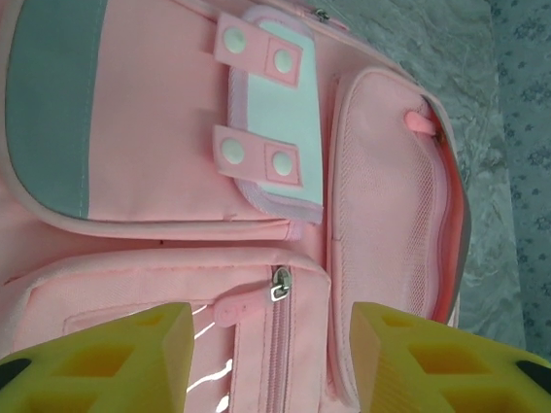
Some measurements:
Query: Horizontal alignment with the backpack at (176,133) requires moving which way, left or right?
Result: left
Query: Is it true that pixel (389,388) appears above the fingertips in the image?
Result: no
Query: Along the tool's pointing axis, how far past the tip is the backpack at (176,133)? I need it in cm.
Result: 9.9
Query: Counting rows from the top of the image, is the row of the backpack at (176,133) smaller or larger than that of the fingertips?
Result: smaller
